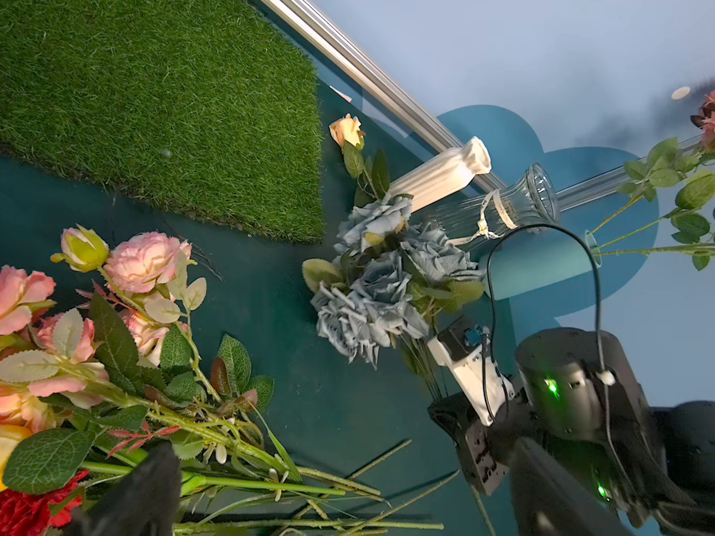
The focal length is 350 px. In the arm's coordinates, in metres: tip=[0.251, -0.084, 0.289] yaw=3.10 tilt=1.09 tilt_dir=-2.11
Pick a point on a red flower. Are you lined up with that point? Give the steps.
Red flower: pixel (15, 513)
Spot straight below the gripper: (112, 429)
Offset right in the image ~ -0.050 m
Offset up in the image ~ -0.037 m
Image right, in the arm's axes = (cos(yaw), sin(yaw)) = (cos(3.10), sin(3.10)) = (-0.999, 0.042)
Image up, in the arm's axes = (-sin(yaw), cos(yaw)) = (-0.042, -0.999)
Move = offset right * image right + offset up * image up = -0.050 * (-0.999, 0.042) + (-0.037) * (-0.042, -0.999) = (0.052, 0.035) m
New position = tip + move = (0.251, -0.084) + (0.052, 0.035) = (0.303, -0.049) m
Length of the move = sqrt(0.052**2 + 0.035**2) = 0.063 m
Lined up (within 0.02 m)? 0.063 >= 0.02, so no
